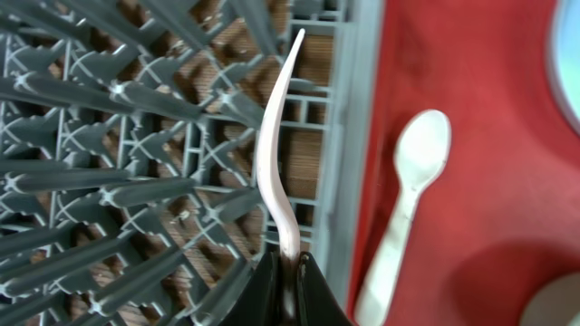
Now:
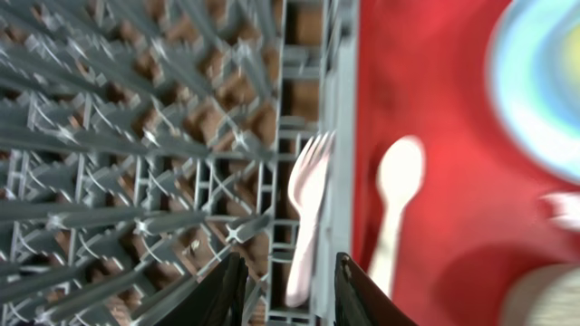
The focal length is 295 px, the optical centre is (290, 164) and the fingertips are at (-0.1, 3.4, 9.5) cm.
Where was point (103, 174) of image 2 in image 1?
[83, 132]
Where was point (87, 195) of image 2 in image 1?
[68, 154]
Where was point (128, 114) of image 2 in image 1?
[110, 65]
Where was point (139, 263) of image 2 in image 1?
[121, 232]
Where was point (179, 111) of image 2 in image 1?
[169, 64]
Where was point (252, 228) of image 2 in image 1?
[242, 205]
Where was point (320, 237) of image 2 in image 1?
[319, 221]
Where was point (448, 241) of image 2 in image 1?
[469, 233]
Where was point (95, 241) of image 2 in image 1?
[73, 205]
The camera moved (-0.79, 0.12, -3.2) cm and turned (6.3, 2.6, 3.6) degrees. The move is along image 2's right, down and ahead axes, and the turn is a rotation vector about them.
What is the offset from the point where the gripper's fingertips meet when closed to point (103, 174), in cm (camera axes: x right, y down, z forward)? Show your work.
Same point in image 1: (83, 132)
Lens distortion: small
Without the rotation = (83, 132) rotated by (-6.3, -2.6, -3.6) degrees = (62, 178)
Parallax in x = 62 - 103 = -41 px
Pixels from centre = 62 - 290 = -228 px
Depth = (focal length * move right - pixels from centre * move ahead) / parallax = (295 * (-0.79) - (-228) * (-3.2)) / (-41) = (-233.05 - 729.6) / (-41) = -962.65 / (-41) = 23.5 cm
Right of the camera = (x - centre x) * depth / focal length = (103 - 290) * 23.5 / 295 = -14.9 cm
Down from the camera = (y - centre y) * depth / focal length = (174 - 164) * 23.5 / 295 = 0.8 cm
From the fingertips = (right, down, depth) - fingertips = (-14.9, 0.8, 23.5) - (-0.1, 3.4, 9.5) = (-14.8, -2.6, 14.0) cm
Is that point where the fingertips would close? no
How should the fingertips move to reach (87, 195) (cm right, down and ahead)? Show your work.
Same point in image 1: (68, 154)
Lens distortion: small
Without the rotation = (68, 154) rotated by (-6.3, -2.6, -3.6) degrees = (46, 202)
Parallax in x = 46 - 87 = -41 px
Pixels from centre = 46 - 290 = -244 px
Depth = (focal length * move right - pixels from centre * move ahead) / parallax = (295 * (-0.79) - (-244) * (-3.2)) / (-41) = (-233.05 - 780.8) / (-41) = -1013.85 / (-41) = 24.7 cm
Right of the camera ~ -17.3 cm
Down from the camera ~ 2.6 cm
From the fingertips = (right, down, depth) - fingertips = (-17.3, 2.6, 24.7) - (-0.1, 3.4, 9.5) = (-17.2, -0.8, 15.2) cm
Is that point where the fingertips would close? no
